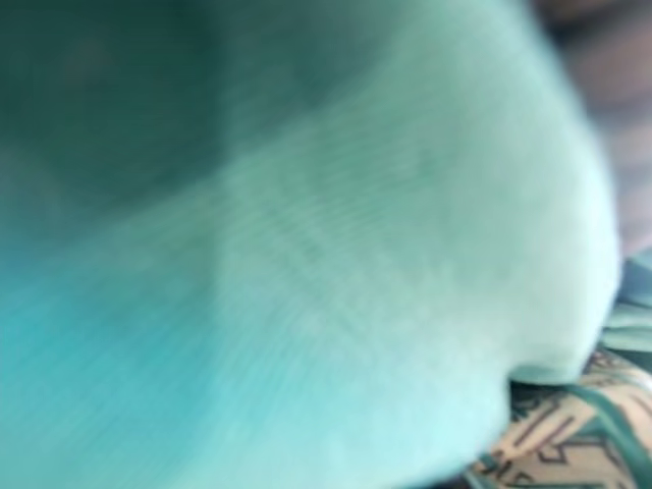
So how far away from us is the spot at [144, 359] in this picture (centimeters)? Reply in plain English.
The distance from the camera to the spot at [144, 359] is 4.5 cm.

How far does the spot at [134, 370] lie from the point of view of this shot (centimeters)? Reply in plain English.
From where the picture was taken, the spot at [134, 370] is about 4.4 cm away.

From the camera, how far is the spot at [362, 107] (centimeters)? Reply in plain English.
The distance between the lens and the spot at [362, 107] is 4.8 cm.

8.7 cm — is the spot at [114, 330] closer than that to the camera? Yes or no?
Yes

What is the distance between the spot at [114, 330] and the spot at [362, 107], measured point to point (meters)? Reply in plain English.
Taking depth into account, the spot at [114, 330] and the spot at [362, 107] are 0.049 m apart.

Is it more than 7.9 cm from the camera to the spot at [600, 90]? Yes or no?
No

